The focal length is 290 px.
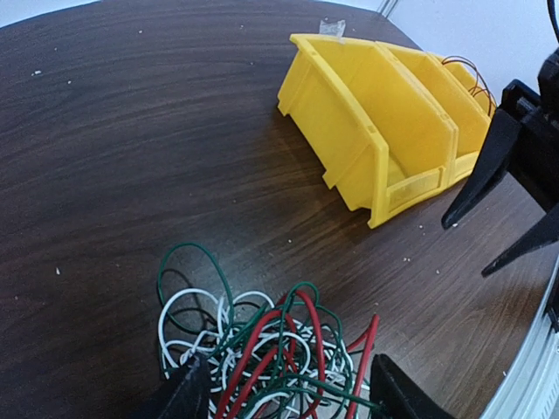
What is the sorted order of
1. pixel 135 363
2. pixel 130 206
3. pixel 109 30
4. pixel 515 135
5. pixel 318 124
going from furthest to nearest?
pixel 109 30, pixel 318 124, pixel 130 206, pixel 135 363, pixel 515 135

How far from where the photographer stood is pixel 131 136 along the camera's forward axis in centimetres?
22.1

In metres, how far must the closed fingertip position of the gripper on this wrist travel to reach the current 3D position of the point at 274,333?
0.08

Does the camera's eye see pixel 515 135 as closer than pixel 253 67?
Yes

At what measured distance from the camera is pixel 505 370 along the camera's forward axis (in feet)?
0.77

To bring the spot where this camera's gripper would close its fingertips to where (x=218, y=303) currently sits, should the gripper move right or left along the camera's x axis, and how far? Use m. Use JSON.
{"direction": "left", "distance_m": 0.045}

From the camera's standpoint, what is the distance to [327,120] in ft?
0.79

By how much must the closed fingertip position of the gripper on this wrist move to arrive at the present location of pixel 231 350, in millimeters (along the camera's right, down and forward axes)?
(-33, 23, 64)

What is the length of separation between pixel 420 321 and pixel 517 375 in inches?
7.00

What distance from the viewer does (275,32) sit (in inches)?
14.78

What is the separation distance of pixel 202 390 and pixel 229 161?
0.19 m

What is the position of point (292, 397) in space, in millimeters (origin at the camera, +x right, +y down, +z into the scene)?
(4, 111, 159)

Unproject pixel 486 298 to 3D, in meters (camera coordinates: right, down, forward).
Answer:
(0.226, 0.091, 0.271)

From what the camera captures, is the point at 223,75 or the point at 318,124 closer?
the point at 318,124

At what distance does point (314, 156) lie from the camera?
10.85 inches

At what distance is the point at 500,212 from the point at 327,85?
1.083ft

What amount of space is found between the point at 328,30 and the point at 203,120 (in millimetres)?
152

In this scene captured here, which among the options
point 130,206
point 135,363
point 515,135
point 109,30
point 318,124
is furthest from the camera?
point 109,30

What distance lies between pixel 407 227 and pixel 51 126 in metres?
0.35

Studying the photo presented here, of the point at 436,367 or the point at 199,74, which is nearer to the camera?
the point at 436,367

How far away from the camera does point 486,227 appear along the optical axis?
1.073 feet

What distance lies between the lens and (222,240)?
207 millimetres

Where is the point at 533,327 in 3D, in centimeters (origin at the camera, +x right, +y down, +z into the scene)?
(33.0, 14.6, 27.9)

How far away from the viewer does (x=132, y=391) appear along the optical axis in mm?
141

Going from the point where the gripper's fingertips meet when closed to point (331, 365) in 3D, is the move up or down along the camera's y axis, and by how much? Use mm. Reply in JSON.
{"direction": "down", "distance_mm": 40}

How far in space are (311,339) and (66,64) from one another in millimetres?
364

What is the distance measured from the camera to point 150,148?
0.22 metres
